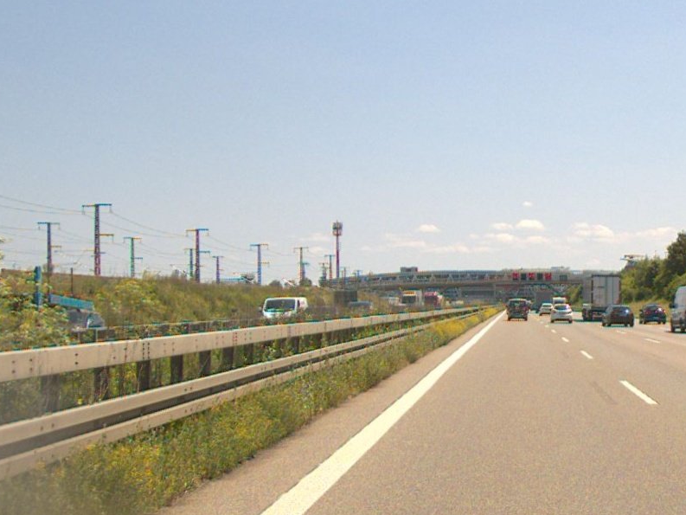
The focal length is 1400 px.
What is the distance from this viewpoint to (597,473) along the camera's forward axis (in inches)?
491

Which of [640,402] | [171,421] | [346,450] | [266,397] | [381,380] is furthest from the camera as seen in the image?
[381,380]

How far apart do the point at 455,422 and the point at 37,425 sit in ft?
30.1

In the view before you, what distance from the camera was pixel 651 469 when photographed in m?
12.7

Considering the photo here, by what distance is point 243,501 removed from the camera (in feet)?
35.9

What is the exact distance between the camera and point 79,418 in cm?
1014

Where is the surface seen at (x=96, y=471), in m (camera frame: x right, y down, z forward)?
(-1.62, 1.36, 9.59)

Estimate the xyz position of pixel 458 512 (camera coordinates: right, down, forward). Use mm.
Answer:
(849, 1808, 10341)

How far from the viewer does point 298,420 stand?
53.2 ft

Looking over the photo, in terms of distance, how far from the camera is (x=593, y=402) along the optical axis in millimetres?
21108

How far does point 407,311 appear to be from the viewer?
45.8m

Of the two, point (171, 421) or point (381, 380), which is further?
point (381, 380)

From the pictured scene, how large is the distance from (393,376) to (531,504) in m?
17.9

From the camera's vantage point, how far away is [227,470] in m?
12.6

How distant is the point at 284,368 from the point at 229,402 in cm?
508

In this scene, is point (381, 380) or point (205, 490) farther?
point (381, 380)

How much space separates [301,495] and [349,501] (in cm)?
54

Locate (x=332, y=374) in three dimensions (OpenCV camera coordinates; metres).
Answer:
(-0.16, 1.72, 21.86)

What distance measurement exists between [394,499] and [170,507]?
5.59 feet

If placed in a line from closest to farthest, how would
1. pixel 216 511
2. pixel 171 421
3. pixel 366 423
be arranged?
pixel 216 511
pixel 171 421
pixel 366 423

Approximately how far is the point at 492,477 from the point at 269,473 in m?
1.98

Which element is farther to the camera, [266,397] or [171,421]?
[266,397]

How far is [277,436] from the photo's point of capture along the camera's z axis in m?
15.2
